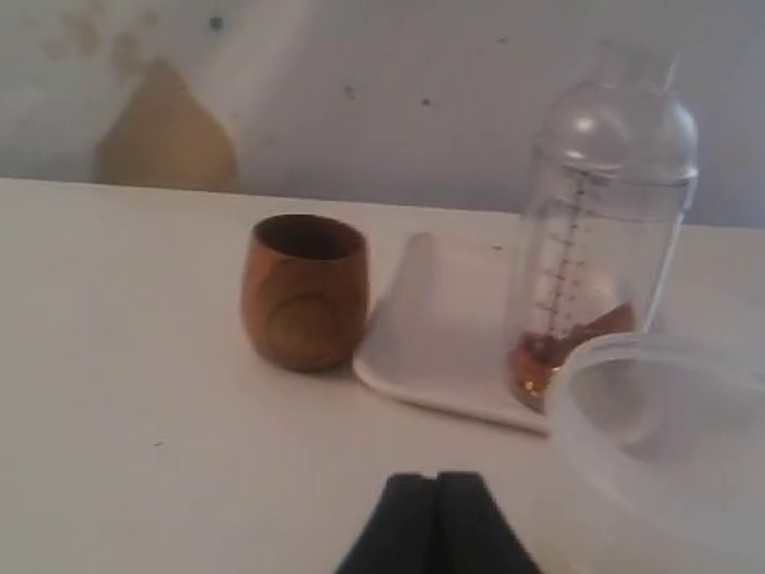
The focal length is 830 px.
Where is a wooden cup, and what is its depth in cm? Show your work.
Pixel: (306, 272)
Opposite edges: (242, 292), (368, 292)
Apparent size = 368 - 242 = 126 px
Real size ≈ 6.2 cm
Depth = focal length × real size / apparent size = 830 × 6.2 / 126 = 40.8 cm
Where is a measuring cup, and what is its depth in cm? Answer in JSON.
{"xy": [706, 564], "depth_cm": 20.9}
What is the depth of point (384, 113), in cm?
62.9
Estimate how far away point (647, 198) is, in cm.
35.8
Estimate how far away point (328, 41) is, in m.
0.595
